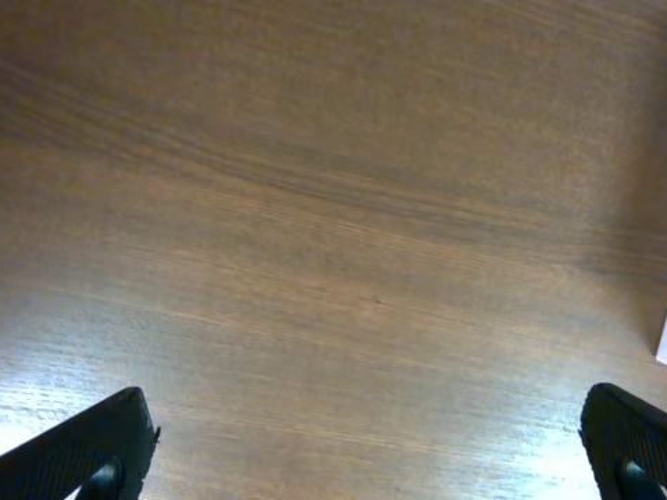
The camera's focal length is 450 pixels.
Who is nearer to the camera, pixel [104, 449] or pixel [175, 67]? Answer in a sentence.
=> That would be pixel [104, 449].
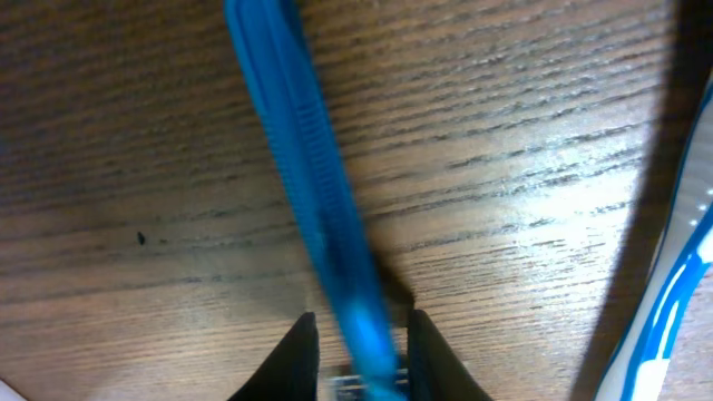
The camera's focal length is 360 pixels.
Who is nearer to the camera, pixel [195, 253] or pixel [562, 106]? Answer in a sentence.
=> That would be pixel [562, 106].
